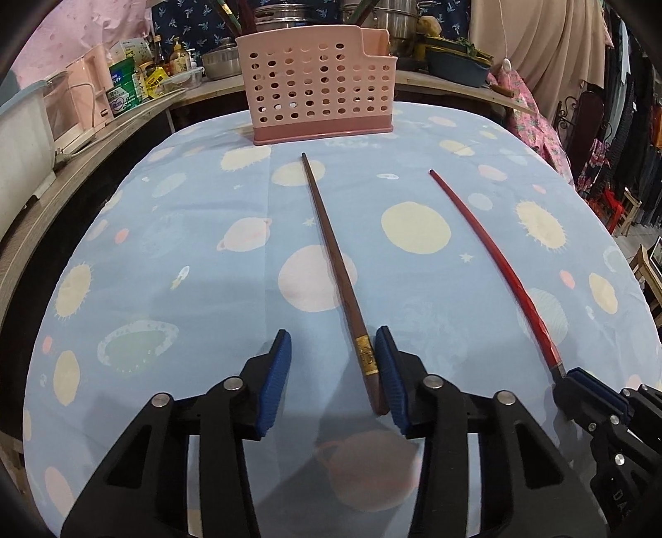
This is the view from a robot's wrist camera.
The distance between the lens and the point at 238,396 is 7.1cm.
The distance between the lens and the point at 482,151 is 26.7cm.
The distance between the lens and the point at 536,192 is 21.2cm.
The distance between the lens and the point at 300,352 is 12.2cm.
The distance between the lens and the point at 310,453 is 9.1cm.
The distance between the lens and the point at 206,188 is 22.2cm.
